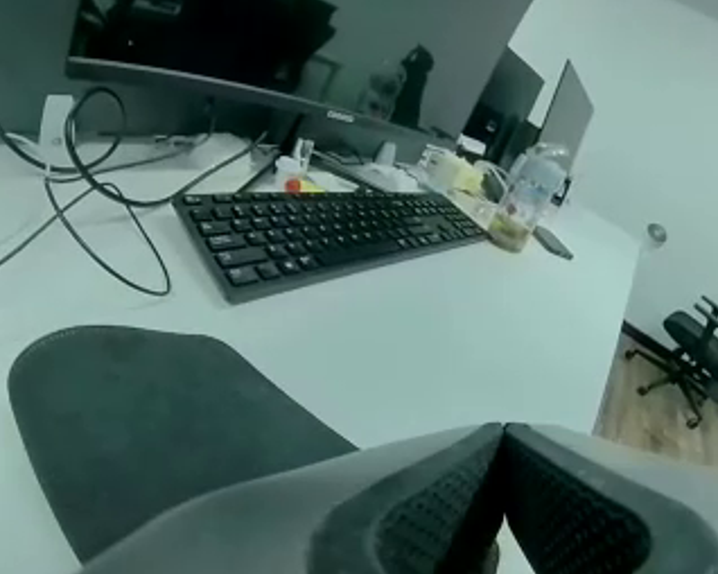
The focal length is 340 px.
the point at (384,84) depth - 442mm
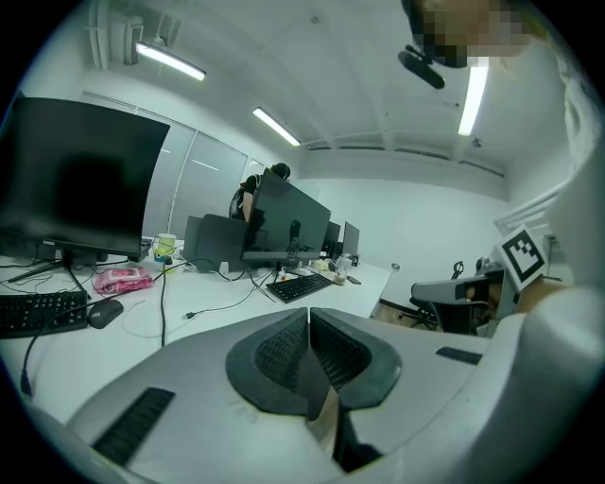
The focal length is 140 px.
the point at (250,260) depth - 540mm
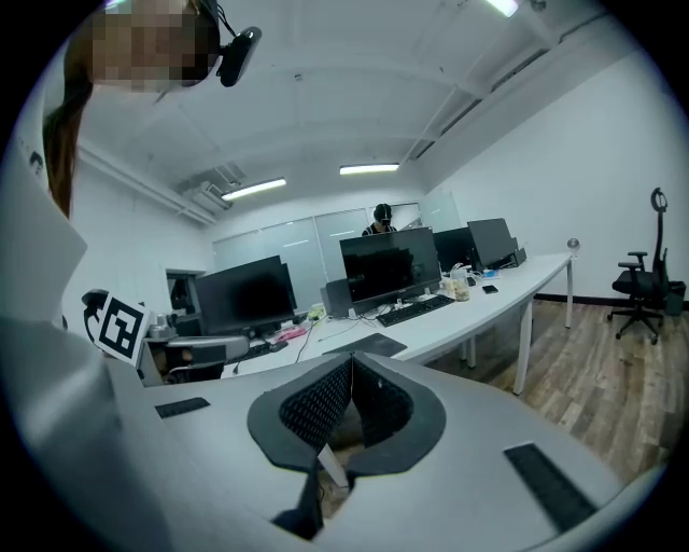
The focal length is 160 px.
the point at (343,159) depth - 3315mm
